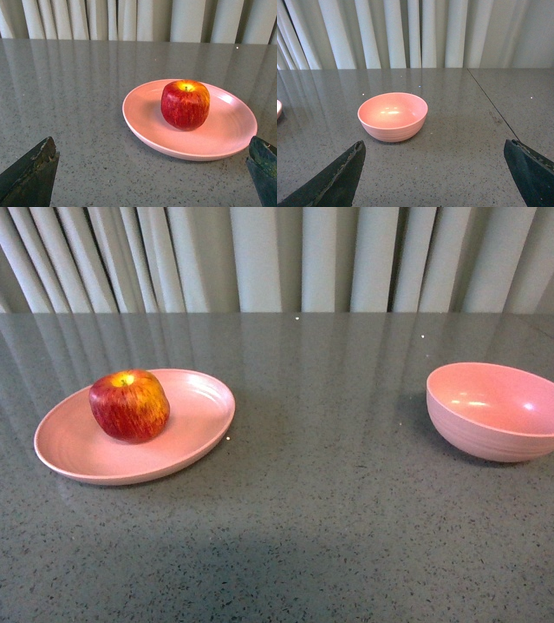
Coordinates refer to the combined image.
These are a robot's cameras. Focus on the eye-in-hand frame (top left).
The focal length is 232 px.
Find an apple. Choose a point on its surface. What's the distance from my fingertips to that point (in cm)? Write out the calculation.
Where the fingertips would meet: at (148, 139), depth ≈ 10.2 cm
Apple: at (185, 104), depth ≈ 30.2 cm
Forward = object depth - fingertip depth = 30.2 - 10.2 = 20.0 cm
Right of the fingertips ≈ 6.7 cm
Down from the fingertips ≈ -0.4 cm
Distance = √(forward² + right² + down²) = √(20.0² + 6.7² + (-0.4)²) = 21.1 cm
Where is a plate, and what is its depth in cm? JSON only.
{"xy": [232, 134], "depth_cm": 32.8}
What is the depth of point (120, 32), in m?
0.719
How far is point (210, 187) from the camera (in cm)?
25.9
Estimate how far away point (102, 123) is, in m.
0.358
